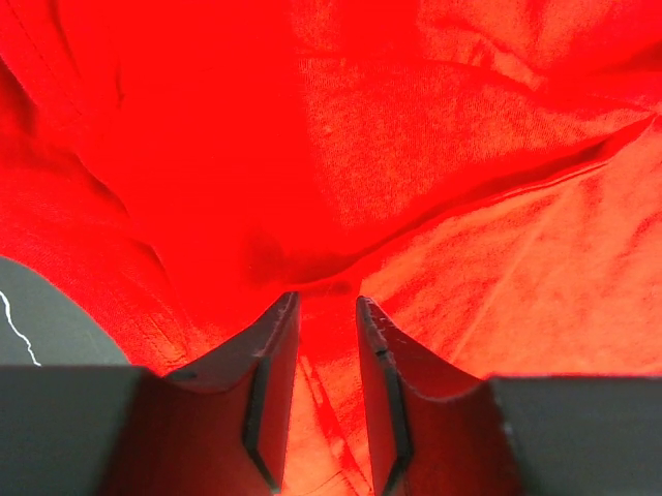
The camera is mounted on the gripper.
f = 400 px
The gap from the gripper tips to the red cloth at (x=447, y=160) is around 0.07 m.
